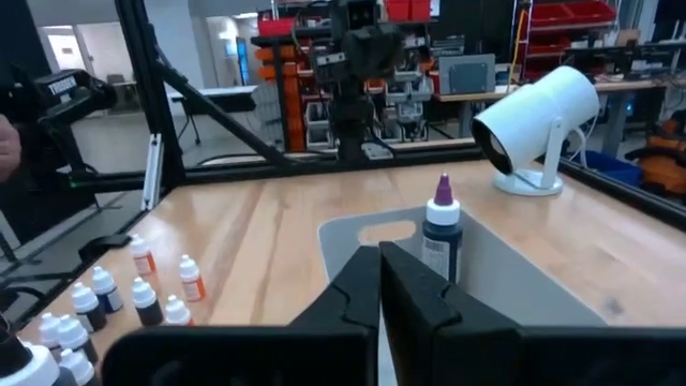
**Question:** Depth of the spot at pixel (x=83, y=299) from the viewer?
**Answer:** About 0.31 m.

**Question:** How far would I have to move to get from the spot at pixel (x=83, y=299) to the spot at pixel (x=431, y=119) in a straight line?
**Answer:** The distance is about 2.21 m.

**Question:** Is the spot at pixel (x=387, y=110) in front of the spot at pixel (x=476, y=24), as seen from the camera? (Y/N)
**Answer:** Y

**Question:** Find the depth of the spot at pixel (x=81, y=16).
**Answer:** 3.94 m or so.

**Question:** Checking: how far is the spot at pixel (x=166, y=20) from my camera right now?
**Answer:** Roughly 4.46 m from the viewpoint.

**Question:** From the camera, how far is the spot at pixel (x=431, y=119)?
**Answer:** The depth is 2.28 m.

